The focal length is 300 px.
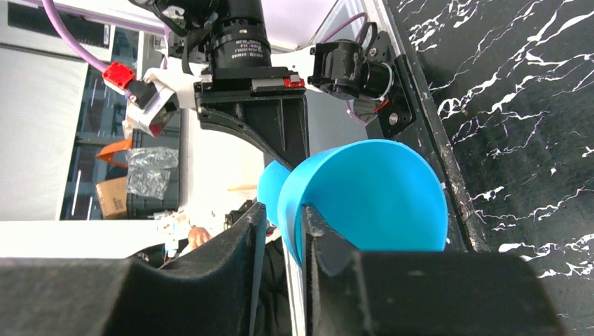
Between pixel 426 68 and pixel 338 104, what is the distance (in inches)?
9.56

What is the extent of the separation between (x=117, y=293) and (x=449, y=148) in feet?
1.497

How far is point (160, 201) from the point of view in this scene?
6.960ft

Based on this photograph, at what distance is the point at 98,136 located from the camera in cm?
251.7

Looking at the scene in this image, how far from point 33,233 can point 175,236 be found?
133.3cm

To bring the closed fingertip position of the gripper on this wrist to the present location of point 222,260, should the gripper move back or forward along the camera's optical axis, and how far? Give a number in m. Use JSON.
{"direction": "back", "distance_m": 0.073}

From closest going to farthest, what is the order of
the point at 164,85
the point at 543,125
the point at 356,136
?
the point at 164,85
the point at 543,125
the point at 356,136

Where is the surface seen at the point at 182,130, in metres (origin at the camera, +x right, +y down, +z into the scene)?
(-0.908, -0.320, 2.391)

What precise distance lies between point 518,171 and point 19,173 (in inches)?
116.19

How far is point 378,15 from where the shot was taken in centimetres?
57.6

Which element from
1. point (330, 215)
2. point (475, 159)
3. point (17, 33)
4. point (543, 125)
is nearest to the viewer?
point (330, 215)

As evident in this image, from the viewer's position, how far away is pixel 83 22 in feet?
2.486

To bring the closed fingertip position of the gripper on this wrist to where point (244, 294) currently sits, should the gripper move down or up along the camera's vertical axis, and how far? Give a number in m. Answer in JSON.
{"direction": "down", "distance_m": 0.025}

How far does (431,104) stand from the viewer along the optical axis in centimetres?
45.5

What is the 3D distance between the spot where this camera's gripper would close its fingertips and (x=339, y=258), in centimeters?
7.5

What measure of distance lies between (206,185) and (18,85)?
1.736 meters

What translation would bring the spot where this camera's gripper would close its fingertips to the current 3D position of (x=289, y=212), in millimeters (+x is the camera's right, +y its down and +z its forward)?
(4, 4, 8)

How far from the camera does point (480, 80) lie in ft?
1.267

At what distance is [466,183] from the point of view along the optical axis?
39.7 centimetres

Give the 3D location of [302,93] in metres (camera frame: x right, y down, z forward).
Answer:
(0.005, -0.075, 0.294)

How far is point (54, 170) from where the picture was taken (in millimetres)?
2303

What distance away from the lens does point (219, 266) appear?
2.83 inches

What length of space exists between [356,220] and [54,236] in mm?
2220

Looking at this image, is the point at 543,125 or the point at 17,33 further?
the point at 17,33

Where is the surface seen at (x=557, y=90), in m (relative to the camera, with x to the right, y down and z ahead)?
(0.269, -0.083, 0.311)

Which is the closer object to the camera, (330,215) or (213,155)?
(330,215)

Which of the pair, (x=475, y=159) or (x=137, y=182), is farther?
(x=137, y=182)
